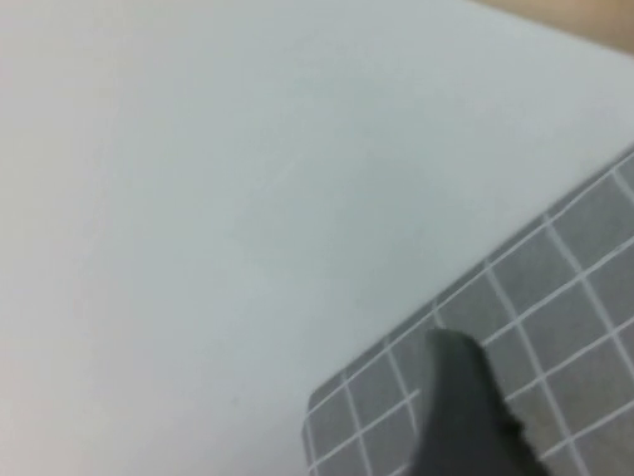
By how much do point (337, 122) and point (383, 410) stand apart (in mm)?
215

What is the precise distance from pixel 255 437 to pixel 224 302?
0.542 feet

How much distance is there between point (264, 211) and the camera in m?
0.451

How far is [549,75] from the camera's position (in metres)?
0.431

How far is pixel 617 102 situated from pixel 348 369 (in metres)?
0.263

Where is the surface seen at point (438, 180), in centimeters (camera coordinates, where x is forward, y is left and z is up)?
(46.8, -7.5, 3.6)

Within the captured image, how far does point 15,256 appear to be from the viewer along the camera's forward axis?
0.430 metres

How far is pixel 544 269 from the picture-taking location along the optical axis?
465 millimetres

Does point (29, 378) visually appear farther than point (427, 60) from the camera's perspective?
Yes

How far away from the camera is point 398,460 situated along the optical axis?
501mm

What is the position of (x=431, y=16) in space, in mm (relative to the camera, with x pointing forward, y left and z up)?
(387, -58, 112)

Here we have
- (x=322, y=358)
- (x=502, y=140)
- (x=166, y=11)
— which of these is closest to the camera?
(x=166, y=11)

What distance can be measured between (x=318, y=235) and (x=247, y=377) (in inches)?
5.61

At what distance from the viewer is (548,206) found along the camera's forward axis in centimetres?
48.7

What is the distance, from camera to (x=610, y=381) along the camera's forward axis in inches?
16.08

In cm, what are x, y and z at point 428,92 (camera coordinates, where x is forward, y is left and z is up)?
(41.9, -6.1, 8.0)

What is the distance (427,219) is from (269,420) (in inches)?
8.65

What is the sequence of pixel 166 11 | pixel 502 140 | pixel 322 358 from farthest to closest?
pixel 322 358 > pixel 502 140 > pixel 166 11

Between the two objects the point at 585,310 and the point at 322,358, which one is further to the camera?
the point at 322,358

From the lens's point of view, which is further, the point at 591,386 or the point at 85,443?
the point at 85,443

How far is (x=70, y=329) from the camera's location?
478 mm

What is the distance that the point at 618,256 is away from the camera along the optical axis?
1.408 ft

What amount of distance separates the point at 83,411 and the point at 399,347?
0.226m
